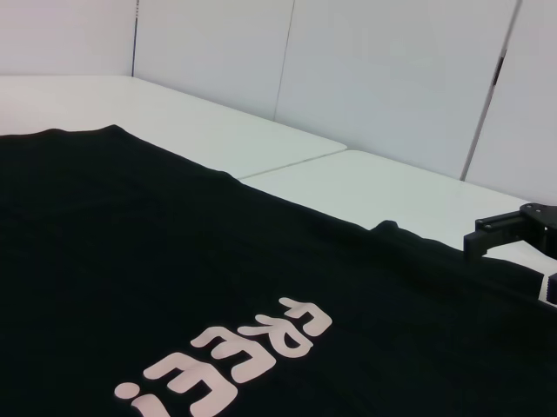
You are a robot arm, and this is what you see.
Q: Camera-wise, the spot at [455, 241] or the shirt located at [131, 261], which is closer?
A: Going with the shirt located at [131, 261].
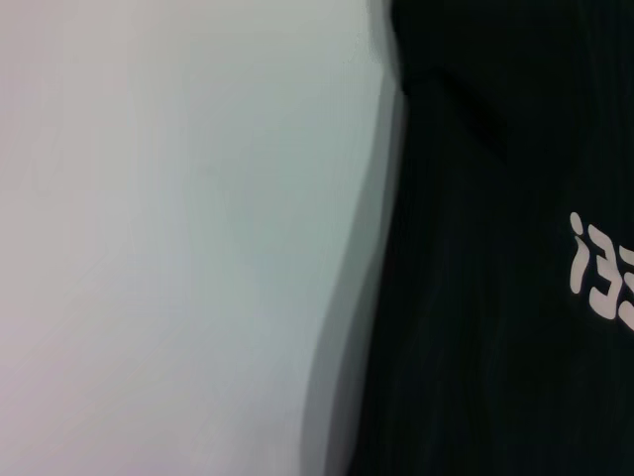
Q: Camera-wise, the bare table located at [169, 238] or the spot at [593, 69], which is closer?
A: Going with the bare table located at [169, 238].
